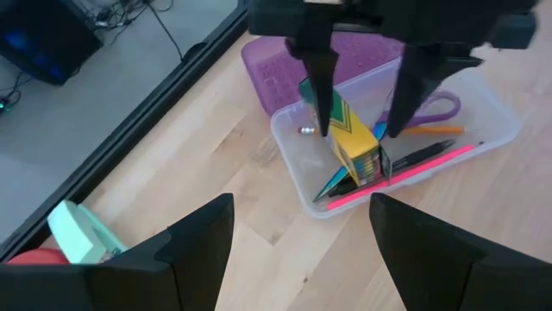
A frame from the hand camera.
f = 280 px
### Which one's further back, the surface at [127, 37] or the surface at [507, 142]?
I think the surface at [127, 37].

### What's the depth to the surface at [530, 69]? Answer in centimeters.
About 31.6 centimetres.

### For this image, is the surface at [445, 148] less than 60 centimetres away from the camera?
yes

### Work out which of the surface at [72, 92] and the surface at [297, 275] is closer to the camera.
Looks like the surface at [297, 275].

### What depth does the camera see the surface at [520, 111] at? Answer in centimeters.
About 29.7 centimetres from the camera.

